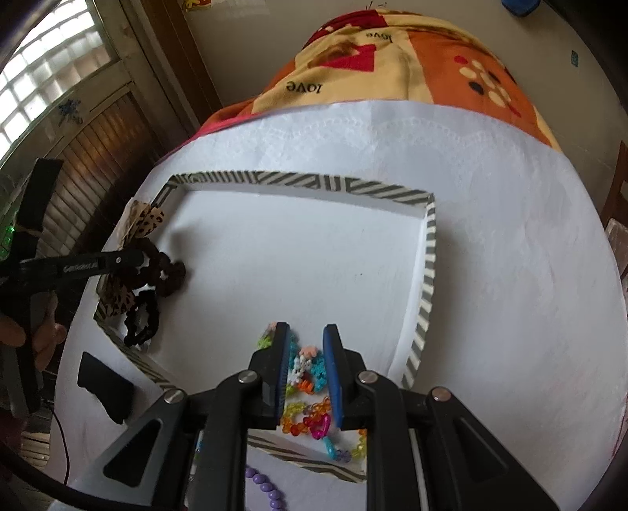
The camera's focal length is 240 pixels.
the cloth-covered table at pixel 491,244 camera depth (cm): 19.1
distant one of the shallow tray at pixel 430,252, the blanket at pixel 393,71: blanket
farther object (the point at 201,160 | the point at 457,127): point at 201,160
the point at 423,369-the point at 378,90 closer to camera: point at 423,369
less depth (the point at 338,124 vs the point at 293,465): point at 293,465
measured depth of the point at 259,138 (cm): 29.3
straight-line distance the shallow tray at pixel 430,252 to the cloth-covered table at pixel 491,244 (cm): 9.9
